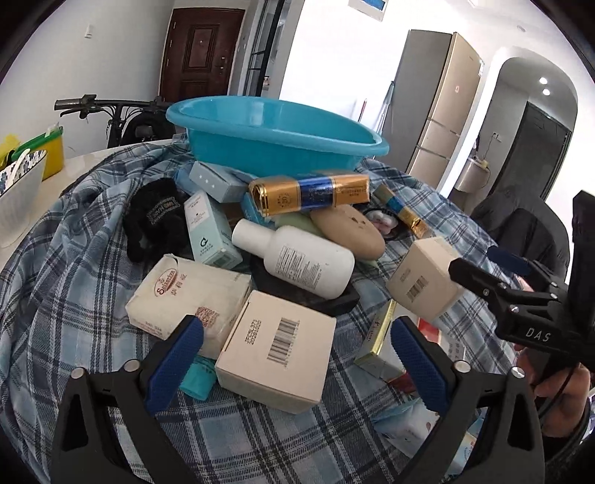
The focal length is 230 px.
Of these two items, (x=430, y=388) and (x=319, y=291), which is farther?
(x=319, y=291)

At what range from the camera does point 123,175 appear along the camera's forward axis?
24.6 centimetres

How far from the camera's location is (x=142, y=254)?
164mm

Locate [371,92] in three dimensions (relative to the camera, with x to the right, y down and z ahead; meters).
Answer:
(0.627, -1.333, 1.519)

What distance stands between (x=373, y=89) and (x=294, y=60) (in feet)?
2.43

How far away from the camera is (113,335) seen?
0.381 feet

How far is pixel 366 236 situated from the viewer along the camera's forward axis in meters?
0.19

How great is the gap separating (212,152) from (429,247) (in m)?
0.25

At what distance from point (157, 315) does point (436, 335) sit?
0.20 meters

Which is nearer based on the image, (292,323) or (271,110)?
(292,323)

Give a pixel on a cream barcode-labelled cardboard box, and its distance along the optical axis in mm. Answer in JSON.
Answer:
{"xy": [277, 352], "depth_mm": 104}

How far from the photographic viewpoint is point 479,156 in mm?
2193

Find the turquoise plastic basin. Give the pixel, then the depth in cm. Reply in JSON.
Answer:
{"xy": [275, 136], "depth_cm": 19.4}

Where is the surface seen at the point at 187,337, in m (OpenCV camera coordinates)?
(-0.047, 0.037, 0.085)

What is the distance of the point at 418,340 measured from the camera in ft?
0.26

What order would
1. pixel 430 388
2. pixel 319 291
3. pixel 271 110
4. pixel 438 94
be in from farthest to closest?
pixel 438 94, pixel 271 110, pixel 319 291, pixel 430 388

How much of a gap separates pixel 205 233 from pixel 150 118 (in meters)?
1.08

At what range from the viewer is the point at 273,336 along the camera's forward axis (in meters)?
0.11

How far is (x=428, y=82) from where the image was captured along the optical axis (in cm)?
115.7
